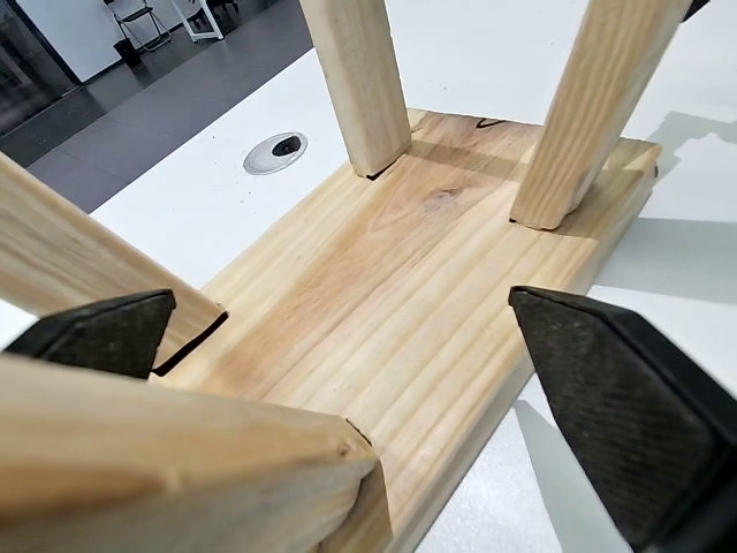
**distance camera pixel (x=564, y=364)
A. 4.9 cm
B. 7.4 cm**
B

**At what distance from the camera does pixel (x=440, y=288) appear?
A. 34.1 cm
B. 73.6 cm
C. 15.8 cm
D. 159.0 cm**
C

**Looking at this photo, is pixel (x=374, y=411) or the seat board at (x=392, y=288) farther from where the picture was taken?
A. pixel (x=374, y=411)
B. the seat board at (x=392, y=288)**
B

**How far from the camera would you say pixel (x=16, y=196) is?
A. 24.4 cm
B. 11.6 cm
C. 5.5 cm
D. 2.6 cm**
B

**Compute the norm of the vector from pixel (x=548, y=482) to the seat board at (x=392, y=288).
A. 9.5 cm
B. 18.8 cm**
A

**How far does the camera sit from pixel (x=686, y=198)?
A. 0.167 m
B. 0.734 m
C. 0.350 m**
A

